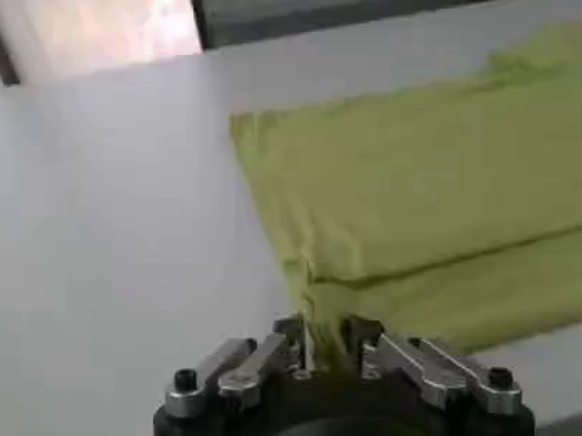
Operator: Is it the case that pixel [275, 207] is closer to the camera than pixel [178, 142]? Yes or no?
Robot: yes
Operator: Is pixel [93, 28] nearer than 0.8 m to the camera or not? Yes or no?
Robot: no
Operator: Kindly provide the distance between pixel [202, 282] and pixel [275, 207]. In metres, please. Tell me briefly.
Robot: The distance of pixel [202, 282] from pixel [275, 207] is about 0.080 m.
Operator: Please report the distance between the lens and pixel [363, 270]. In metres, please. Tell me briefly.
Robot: The distance from the camera to pixel [363, 270] is 0.278 m.
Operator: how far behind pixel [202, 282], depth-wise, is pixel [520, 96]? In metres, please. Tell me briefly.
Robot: With pixel [202, 282] set to zero depth, pixel [520, 96] sits at 0.138 m.
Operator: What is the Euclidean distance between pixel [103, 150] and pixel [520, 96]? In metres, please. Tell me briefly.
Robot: The straight-line distance between pixel [103, 150] and pixel [520, 96] is 0.389 m.
